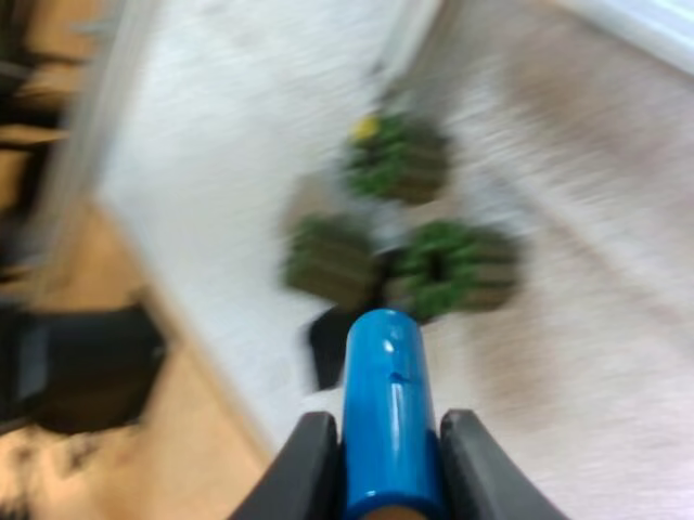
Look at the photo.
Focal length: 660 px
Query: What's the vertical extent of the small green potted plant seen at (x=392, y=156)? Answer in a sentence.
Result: It's 3.9 cm tall.
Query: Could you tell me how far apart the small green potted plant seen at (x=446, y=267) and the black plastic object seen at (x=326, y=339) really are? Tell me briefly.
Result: Straight line: 11.2 cm.
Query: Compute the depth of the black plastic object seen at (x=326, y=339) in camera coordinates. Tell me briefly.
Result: 37.0 cm, roughly.
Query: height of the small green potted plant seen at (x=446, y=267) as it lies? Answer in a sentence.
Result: It's 3.9 cm tall.
